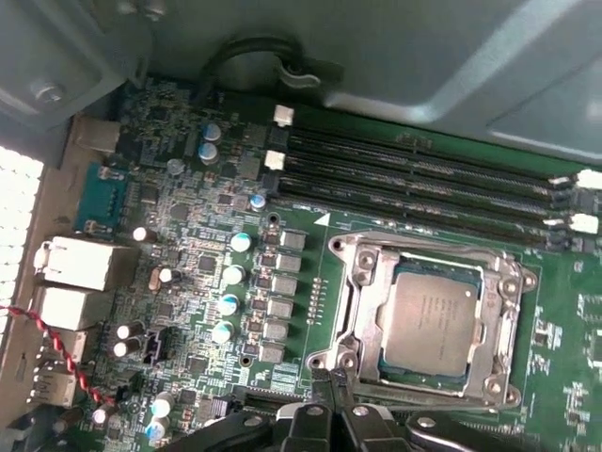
The motherboard at pixel [207, 235] lies at roughly 17.3 cm from the camera.
The point at [176, 153] lies at roughly 17.5 cm from the camera.
The point at [139, 307] lies at roughly 16.9 cm from the camera.
The point at [556, 47] lies at roughly 10.9 cm from the camera.
The point at [307, 343] lies at roughly 17.2 cm from the camera.
The point at [245, 143] lies at roughly 17.5 cm from the camera.
The range from the camera to the point at [369, 125] is 18.0 cm.
In camera coordinates, the point at [544, 334] has a depth of 17.8 cm.
